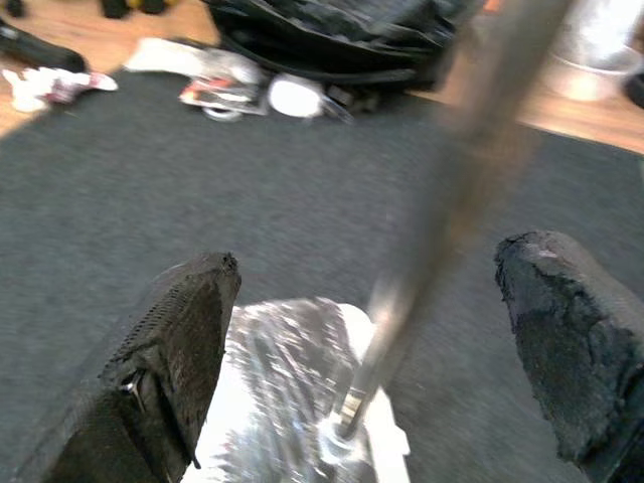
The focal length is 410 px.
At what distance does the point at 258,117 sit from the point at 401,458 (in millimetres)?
528

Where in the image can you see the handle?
(442, 201)

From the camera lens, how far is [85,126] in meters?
0.615

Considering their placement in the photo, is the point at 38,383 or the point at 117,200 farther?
the point at 117,200

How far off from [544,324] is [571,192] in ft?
1.859

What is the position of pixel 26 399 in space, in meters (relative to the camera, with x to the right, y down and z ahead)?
(-0.248, 0.138, 0.343)

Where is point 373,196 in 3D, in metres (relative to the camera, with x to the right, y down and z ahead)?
(0.068, -0.051, 0.532)

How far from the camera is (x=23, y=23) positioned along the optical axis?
0.858m

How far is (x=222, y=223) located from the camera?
1.600 ft

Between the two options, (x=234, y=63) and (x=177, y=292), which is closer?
(x=177, y=292)

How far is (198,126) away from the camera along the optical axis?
62.3cm

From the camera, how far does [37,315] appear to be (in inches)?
15.62

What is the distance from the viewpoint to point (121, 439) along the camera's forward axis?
0.059 metres

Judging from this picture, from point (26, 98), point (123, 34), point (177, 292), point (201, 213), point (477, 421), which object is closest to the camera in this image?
point (177, 292)

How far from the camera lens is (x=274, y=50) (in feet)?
2.052

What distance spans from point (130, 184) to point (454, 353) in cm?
43.8

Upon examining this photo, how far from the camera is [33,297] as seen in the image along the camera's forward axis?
1.344 ft

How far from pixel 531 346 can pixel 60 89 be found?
2.427 ft
